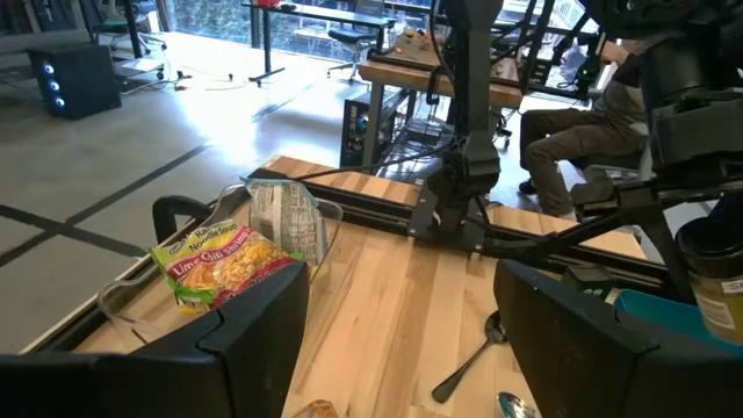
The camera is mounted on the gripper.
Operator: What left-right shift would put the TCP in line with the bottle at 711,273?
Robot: Roughly 0.235 metres to the right.
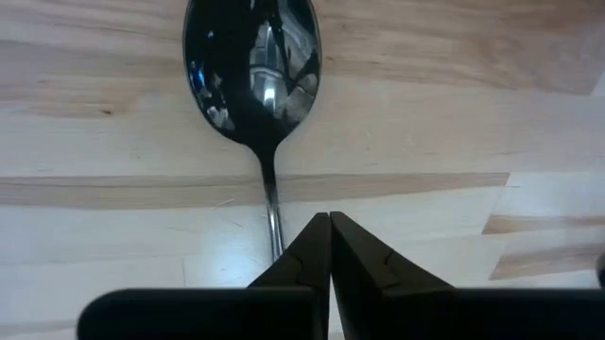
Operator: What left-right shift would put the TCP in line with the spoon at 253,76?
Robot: Roughly 0.028 metres to the left.
